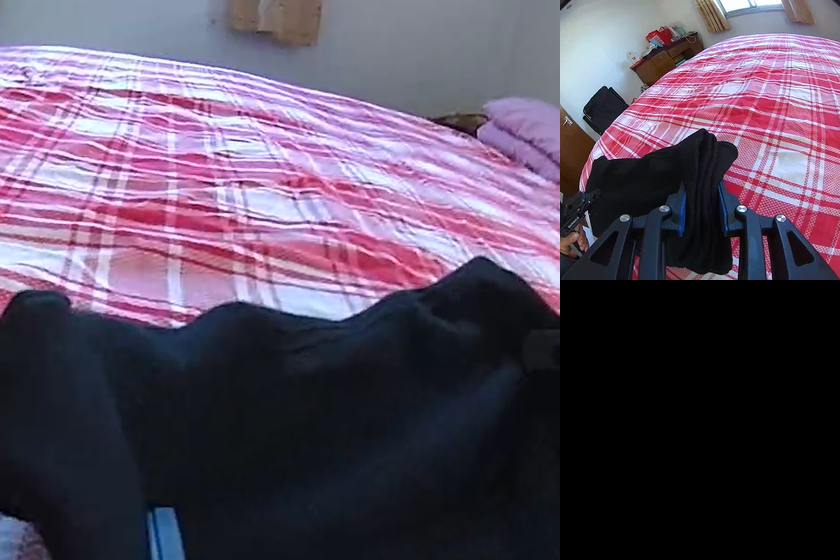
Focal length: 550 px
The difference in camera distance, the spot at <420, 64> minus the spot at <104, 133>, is 178.8 cm.
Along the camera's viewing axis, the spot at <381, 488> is 16.4 cm out.
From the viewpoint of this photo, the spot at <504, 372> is 24.1 cm away.
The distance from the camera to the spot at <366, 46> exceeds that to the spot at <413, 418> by 205.0 cm.
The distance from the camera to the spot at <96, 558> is 9.0 cm.
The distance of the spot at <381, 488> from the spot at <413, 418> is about 3.7 cm.
